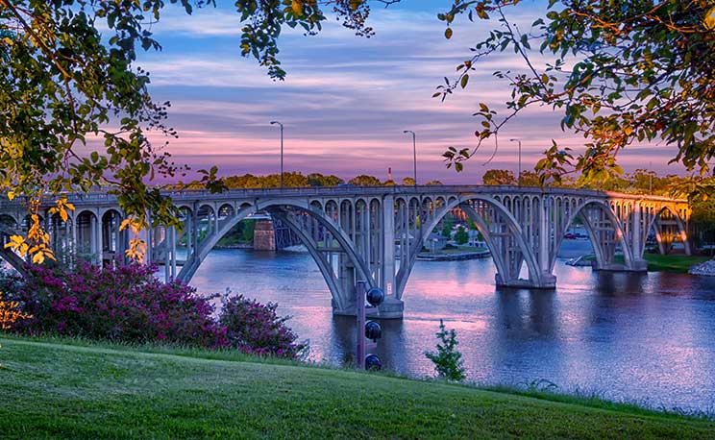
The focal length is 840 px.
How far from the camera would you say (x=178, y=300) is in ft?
67.7

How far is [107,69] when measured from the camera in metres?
7.14

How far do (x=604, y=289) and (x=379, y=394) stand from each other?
190 feet

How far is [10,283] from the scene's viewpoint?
19781 millimetres

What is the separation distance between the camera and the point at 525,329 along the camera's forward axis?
44.5 m

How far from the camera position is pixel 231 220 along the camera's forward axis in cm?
3766

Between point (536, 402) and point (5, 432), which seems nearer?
point (5, 432)

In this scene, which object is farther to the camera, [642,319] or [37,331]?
[642,319]

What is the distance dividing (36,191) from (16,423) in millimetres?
2218

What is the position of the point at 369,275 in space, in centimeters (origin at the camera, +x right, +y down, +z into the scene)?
(68, 312, 4772)

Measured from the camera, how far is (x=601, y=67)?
7.44m

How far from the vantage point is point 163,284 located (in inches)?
855

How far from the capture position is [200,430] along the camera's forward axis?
804 cm

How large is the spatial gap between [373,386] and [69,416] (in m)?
4.53

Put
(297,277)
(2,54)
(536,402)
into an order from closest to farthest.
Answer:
(2,54)
(536,402)
(297,277)

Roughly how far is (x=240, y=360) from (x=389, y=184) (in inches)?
1521

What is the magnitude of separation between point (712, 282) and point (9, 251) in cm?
5969

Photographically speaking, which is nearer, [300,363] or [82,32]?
[82,32]

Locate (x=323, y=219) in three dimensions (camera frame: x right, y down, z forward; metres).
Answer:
(-1.83, -0.03, 45.16)

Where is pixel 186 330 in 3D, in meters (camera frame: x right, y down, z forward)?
(-3.94, 2.56, 19.50)

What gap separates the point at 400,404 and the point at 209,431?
2.72m

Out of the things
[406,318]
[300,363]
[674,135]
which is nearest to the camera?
[674,135]

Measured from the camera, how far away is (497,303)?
55.6 meters
